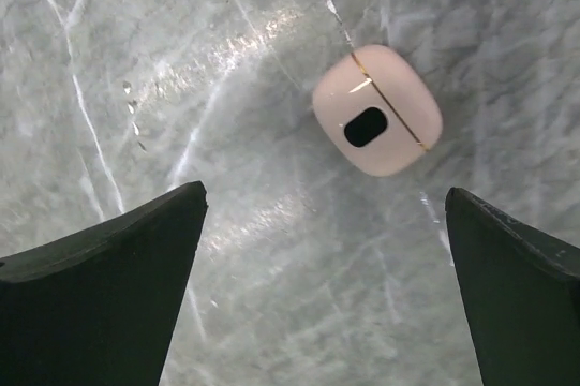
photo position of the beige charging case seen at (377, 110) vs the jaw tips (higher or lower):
Higher.
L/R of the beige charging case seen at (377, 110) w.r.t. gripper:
Right.
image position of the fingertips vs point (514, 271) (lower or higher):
Higher.
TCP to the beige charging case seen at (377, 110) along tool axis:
0.038 m.
